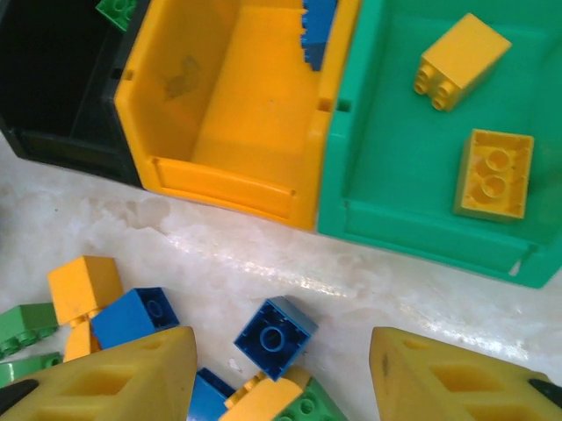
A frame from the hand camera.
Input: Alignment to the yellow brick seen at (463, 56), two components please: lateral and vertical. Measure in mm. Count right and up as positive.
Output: 106, 69
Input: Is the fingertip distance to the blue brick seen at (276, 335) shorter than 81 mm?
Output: No.
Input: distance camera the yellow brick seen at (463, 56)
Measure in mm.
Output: 199
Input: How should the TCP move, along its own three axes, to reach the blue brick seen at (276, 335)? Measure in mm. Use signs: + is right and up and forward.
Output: -3, -74, 77
